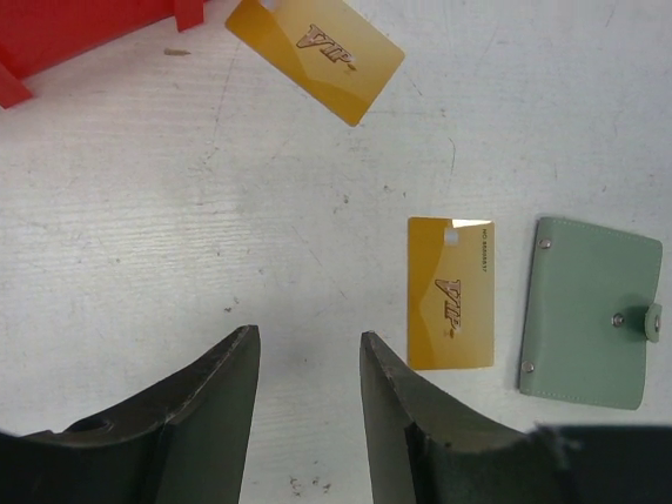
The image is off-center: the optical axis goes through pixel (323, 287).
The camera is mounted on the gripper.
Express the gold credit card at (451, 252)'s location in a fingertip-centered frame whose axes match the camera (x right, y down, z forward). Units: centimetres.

(7.8, -3.7, 11.2)

